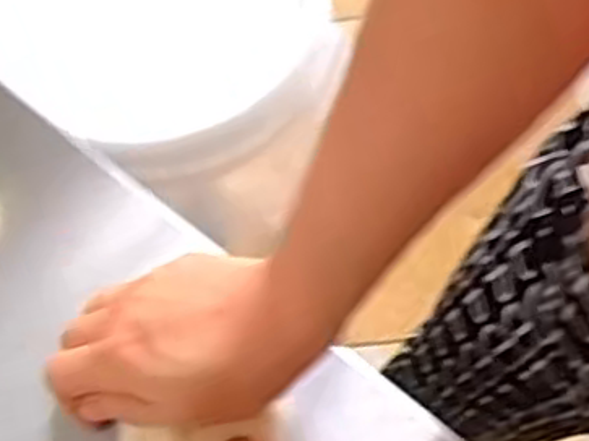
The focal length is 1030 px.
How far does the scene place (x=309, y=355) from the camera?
43.3 centimetres

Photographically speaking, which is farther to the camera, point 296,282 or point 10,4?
point 10,4

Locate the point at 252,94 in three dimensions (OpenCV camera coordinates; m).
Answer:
(-0.039, -0.116, 0.949)

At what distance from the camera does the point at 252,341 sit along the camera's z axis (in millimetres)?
428

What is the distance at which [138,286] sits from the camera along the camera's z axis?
46.7 cm

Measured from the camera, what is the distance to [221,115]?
0.944 m

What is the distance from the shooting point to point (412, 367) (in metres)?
0.809

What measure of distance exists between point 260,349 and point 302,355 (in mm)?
18

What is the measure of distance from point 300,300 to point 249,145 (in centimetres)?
57.2

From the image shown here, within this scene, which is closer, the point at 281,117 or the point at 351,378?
the point at 351,378

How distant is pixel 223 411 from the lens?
0.455 metres

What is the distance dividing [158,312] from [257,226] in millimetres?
806

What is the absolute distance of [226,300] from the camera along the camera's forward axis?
44.1 cm

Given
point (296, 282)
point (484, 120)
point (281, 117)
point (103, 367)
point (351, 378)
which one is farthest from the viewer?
point (281, 117)

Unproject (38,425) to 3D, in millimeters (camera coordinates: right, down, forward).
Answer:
(-182, 146, 735)

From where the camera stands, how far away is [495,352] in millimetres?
662

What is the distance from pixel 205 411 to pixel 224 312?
0.049 meters

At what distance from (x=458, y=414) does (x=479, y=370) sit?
92 mm

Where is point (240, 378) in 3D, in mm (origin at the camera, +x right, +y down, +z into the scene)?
(-23, 67, 438)

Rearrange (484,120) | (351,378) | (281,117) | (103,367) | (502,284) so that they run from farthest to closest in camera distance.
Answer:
(281,117), (502,284), (351,378), (103,367), (484,120)

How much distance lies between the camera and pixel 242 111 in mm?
946

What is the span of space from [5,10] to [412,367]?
0.531 metres

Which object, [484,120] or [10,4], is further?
[10,4]
